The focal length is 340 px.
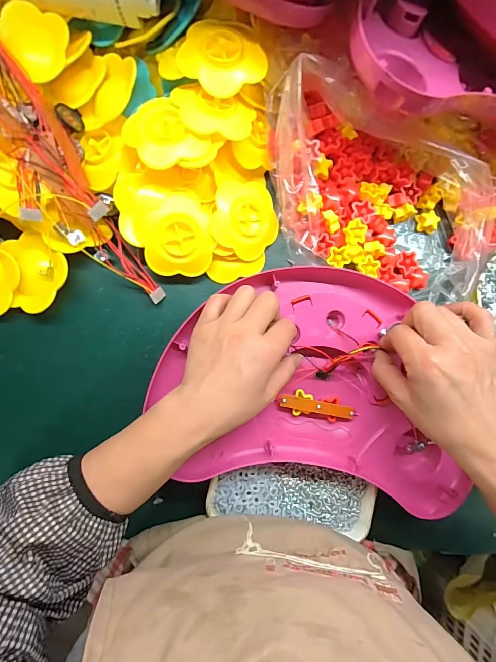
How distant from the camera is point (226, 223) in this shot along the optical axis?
0.35 metres

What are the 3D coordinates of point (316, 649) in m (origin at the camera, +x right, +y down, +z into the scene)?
(0.036, 0.166, 0.178)

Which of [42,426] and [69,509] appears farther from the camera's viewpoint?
[42,426]

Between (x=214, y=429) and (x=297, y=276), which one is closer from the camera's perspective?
(x=214, y=429)

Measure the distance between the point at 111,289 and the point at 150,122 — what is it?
164 millimetres

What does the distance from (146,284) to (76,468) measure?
0.18 meters

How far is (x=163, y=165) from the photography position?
311 millimetres

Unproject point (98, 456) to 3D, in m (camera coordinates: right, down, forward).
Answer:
(-0.122, 0.102, 0.280)

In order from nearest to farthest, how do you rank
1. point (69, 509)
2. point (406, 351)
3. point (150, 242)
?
point (69, 509), point (406, 351), point (150, 242)

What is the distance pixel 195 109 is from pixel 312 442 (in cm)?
33.9

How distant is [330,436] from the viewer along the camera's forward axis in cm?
35.9

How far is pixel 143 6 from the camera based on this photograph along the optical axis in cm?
31.3

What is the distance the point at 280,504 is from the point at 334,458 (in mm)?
75

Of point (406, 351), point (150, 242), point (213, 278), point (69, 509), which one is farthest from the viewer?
point (213, 278)

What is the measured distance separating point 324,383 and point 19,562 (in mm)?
295

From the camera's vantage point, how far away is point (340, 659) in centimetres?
17.6

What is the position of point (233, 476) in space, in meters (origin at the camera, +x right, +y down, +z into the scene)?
(-0.015, 0.148, 0.348)

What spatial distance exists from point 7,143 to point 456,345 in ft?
1.38

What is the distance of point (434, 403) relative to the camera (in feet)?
0.90

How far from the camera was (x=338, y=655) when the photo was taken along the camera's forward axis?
17.7cm

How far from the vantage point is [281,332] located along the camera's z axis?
305 mm

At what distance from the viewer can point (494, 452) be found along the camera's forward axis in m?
0.27

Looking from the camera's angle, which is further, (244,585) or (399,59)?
(399,59)
